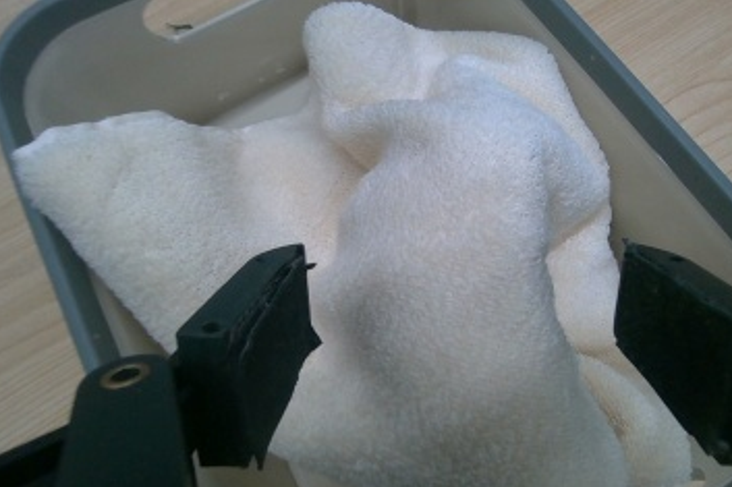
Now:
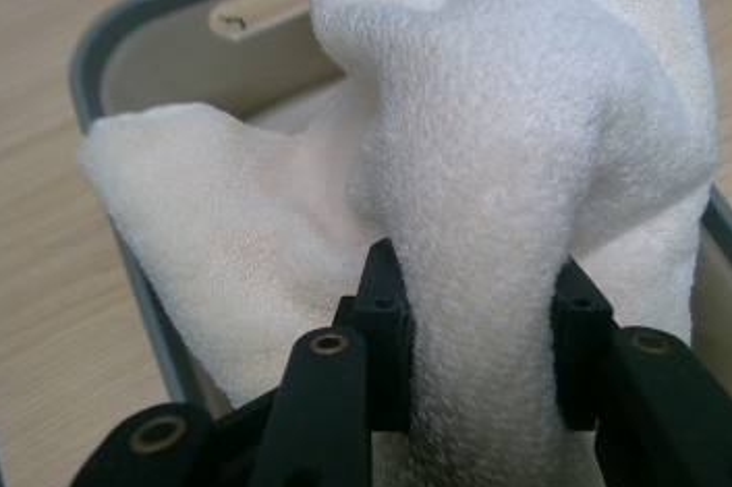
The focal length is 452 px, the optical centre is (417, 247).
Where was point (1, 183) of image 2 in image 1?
out of view
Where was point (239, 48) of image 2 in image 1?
[180, 50]
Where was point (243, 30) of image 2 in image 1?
[187, 31]
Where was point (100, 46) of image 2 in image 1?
[20, 50]
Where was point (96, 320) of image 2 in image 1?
[48, 353]
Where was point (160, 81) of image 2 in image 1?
[98, 88]
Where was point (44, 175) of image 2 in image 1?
out of view
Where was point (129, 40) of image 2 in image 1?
[55, 43]
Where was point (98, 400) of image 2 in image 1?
hidden
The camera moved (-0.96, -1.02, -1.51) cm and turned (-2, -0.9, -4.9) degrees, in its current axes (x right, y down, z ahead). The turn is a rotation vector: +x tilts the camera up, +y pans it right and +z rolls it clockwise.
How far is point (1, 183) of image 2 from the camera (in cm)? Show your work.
Match in image 1: out of view, so can't triangulate
Depth by eye ≈ 26.1 cm
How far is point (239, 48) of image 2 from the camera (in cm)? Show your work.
Match in image 1: (180, 50)
Lens distortion: small
Corrected for the turn = (180, 50) rotated by (2, 0.9, 4.9) degrees = (204, 13)
Shift in x = 204 - 239 = -35 px
Pixels from centre = 204 - 417 = -213 px
Depth = (focal length × move right - pixels from centre × move ahead) / shift = (452 × (-0.96) - (-213) × (-1.51)) / (-35) = (-433.92 - 321.63) / (-35) = -755.55 / (-35) = 21.6 cm
